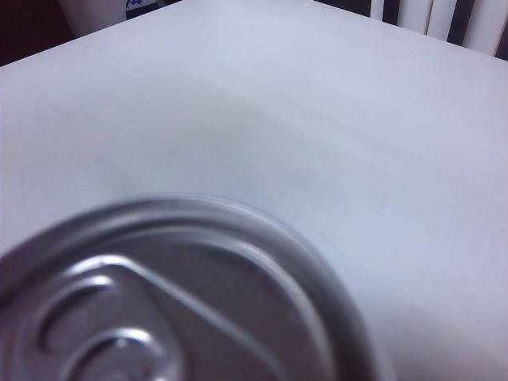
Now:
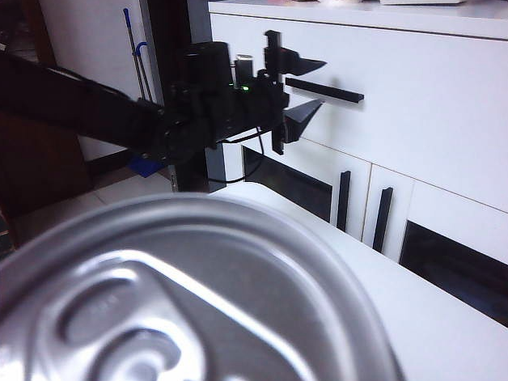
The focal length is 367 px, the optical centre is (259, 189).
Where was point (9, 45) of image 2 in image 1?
out of view
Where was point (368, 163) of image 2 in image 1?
out of view
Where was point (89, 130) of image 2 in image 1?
moved
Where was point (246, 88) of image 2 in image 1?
out of view
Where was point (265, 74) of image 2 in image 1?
out of view
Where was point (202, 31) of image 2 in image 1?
out of view
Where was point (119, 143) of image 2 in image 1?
moved
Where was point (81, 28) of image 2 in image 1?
out of view
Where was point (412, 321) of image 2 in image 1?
out of view
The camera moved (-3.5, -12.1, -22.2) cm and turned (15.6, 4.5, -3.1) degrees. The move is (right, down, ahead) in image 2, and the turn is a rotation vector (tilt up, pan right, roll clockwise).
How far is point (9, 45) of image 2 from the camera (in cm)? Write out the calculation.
Same point in image 1: out of view, so can't triangulate
Depth by eye ~ 175.6 cm
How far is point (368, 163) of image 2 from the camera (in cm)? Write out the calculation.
Same point in image 1: out of view, so can't triangulate
Depth by eye ~ 57.9 cm
